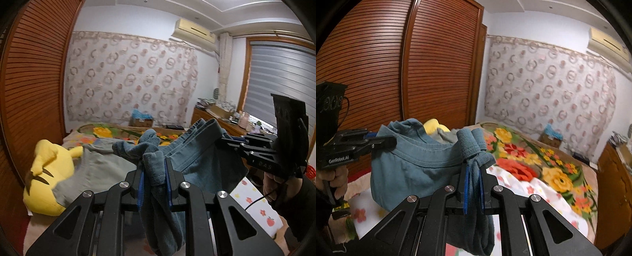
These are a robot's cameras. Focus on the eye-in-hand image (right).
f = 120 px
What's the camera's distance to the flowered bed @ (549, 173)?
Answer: About 82.3 centimeters
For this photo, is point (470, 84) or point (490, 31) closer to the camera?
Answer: Point (470, 84)
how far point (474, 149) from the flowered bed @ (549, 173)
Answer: About 98.6 centimeters
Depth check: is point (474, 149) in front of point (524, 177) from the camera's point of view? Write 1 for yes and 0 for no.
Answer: 1
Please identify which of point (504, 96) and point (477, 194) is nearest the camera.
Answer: Point (477, 194)
